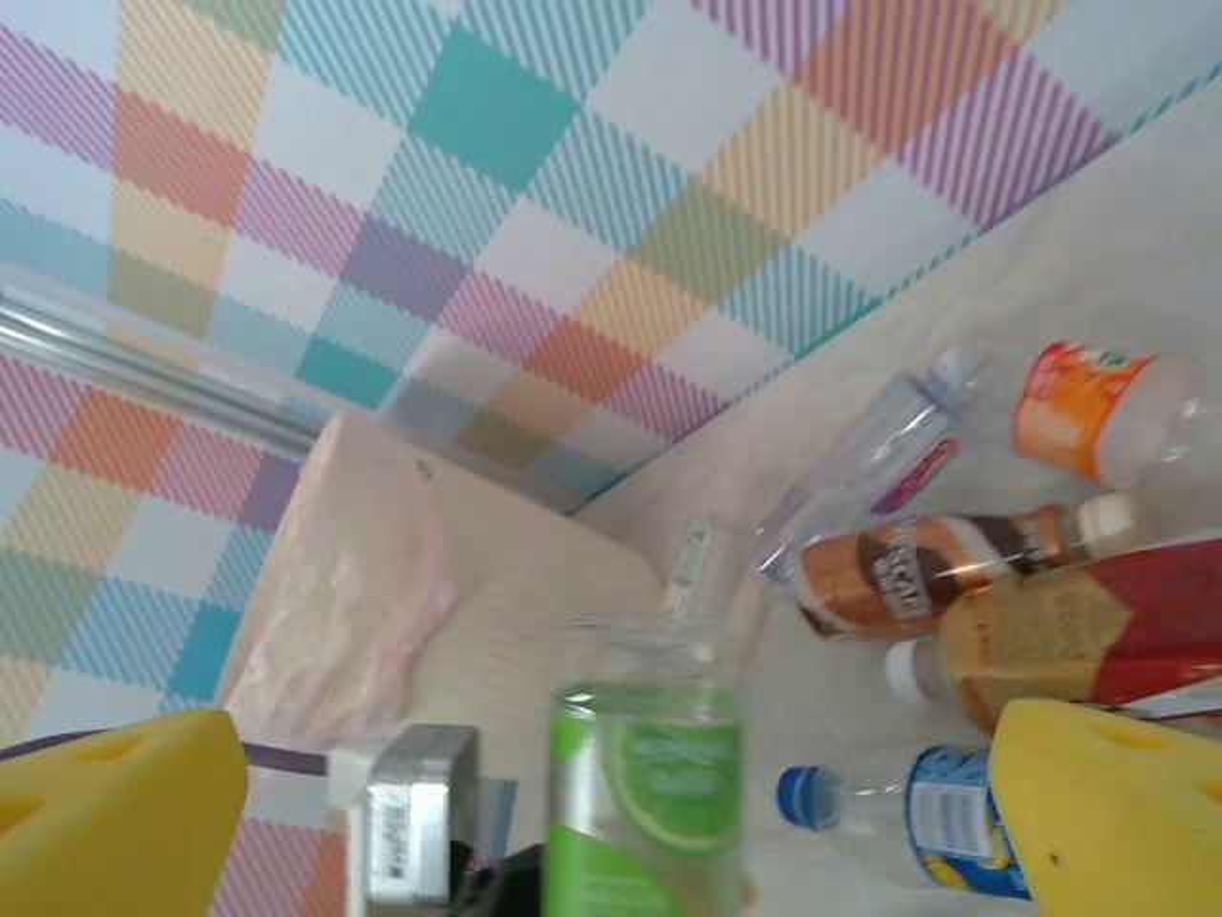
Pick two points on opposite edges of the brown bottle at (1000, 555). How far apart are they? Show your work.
Physical size ≈ 16.3 cm
Endpoints: (799, 604), (1144, 521)
Size in pixels = √((1144 - 799)² + (604 - 521)²) = 355 px
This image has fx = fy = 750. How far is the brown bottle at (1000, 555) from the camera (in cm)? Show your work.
Depth = focal length · physical size / size in pixels = 750 · 16.3 / 355 = 34.4 cm
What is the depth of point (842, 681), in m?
0.444
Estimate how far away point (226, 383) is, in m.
0.785
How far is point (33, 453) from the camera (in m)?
0.691
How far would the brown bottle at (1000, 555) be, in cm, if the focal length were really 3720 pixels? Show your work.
Depth = focal length · physical size / size in pixels = 3720 · 16.3 / 355 = 170.8 cm
